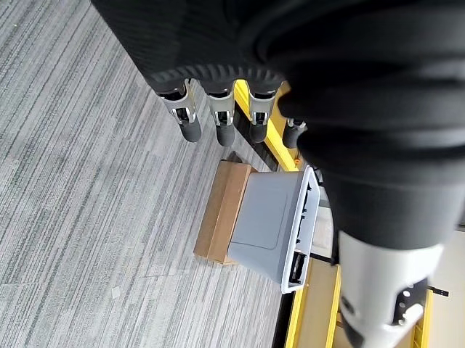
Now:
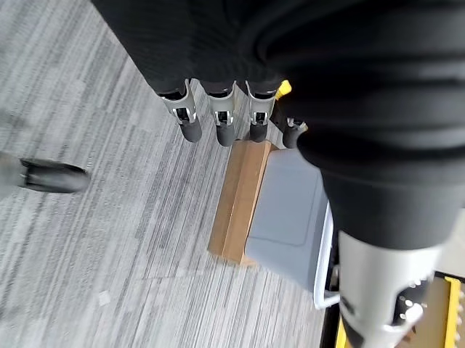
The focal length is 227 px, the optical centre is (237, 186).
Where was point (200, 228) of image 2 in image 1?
[189, 234]
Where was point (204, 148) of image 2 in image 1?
[197, 168]
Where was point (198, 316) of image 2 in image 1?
[182, 308]
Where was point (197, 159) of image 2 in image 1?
[191, 177]
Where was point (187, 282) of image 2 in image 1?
[176, 279]
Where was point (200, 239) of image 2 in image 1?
[188, 243]
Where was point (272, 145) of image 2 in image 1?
[252, 168]
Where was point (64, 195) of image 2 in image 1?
[95, 208]
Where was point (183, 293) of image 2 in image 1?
[173, 289]
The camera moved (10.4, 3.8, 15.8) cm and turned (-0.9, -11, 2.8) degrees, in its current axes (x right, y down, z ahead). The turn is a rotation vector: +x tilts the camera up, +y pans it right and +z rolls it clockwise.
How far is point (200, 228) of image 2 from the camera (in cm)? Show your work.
Match in image 1: (189, 234)
Lens distortion: small
Corrected for the turn = (189, 234) rotated by (0.9, 11, -2.8) degrees = (236, 231)
Disparity in x = 236 - 200 = 36 px
Pixels from centre = 236 - 237 = -1 px
Depth = (focal length * move right - pixels from centre * move ahead) / disparity = (227 * 10.4 - (-1) * 15.8) / 36 = (2360.8 - (-15.8)) / 36 = 2376.6 / 36 = 66.0 cm
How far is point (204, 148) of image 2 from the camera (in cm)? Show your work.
Match in image 1: (197, 168)
Lens distortion: small
Corrected for the turn = (197, 168) rotated by (0.9, 11, -2.8) degrees = (240, 166)
Disparity in x = 240 - 204 = 36 px
Pixels from centre = 240 - 237 = 3 px
Depth = (focal length * move right - pixels from centre * move ahead) / disparity = (227 * 10.4 - 3 * 15.8) / 36 = (2360.8 - 47.4) / 36 = 2313.4 / 36 = 64.3 cm
